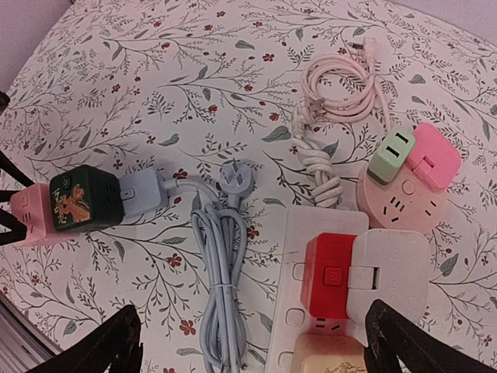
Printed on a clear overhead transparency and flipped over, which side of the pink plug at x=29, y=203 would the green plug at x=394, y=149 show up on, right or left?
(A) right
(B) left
B
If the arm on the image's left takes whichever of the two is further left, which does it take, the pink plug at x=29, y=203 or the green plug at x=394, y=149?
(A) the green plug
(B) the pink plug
B
